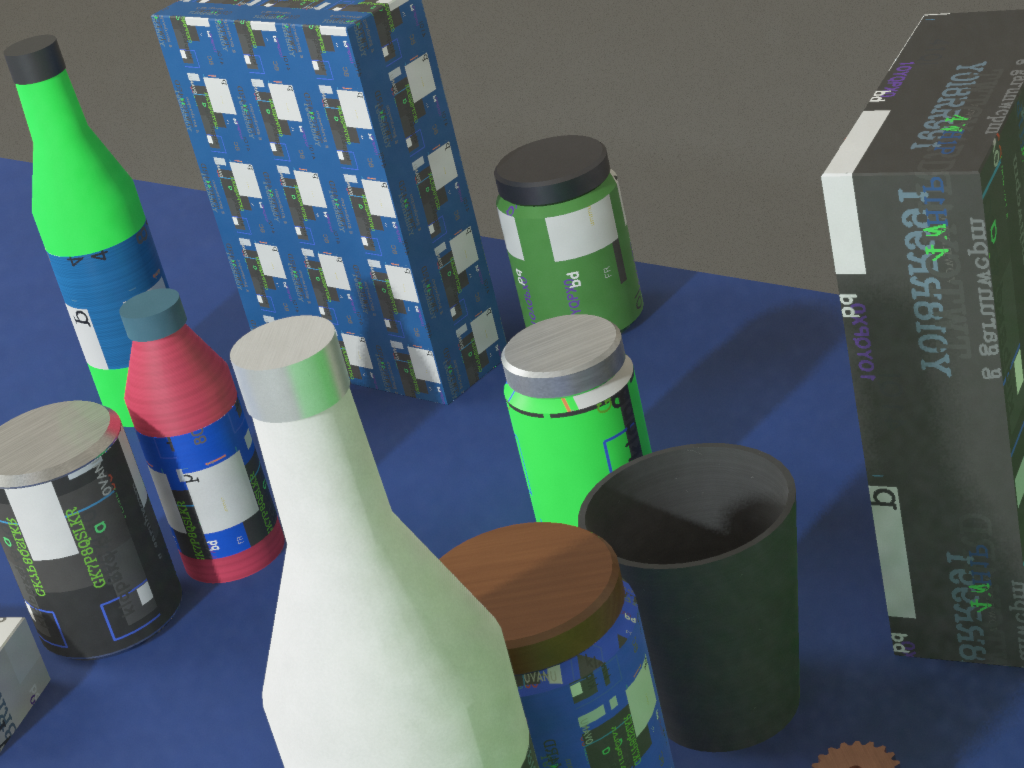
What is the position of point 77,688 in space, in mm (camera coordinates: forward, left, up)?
(965, 210, -147)

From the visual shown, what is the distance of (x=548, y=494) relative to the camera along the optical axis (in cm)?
96.4

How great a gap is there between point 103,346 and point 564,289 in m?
0.271

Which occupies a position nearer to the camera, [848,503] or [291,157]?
[848,503]

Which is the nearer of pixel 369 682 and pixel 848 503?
pixel 369 682

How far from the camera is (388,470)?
1080 mm

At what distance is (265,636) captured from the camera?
0.969 m

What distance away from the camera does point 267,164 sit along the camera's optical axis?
111.6 centimetres

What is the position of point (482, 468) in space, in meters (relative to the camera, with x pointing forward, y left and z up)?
(1.061, 0.016, -0.045)

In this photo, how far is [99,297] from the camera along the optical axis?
3.753 ft

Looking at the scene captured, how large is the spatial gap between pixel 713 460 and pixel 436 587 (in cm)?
27.3

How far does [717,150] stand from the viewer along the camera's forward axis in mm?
3321

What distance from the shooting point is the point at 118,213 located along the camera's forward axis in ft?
3.706

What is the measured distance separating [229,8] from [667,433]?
333 millimetres

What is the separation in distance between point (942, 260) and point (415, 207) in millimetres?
402

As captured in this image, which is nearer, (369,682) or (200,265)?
(369,682)

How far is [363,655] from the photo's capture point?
22.57 inches

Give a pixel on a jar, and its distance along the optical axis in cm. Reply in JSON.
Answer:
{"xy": [569, 643], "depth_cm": 66.9}
